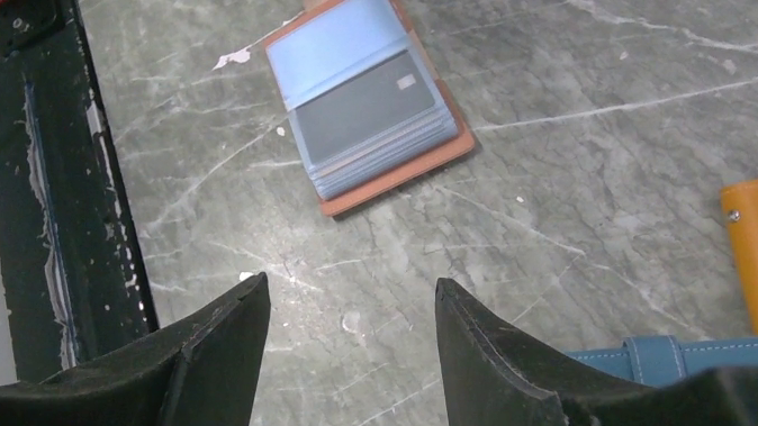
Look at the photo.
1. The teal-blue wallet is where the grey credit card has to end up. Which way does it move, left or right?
Right
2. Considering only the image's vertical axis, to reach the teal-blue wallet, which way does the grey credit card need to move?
Down
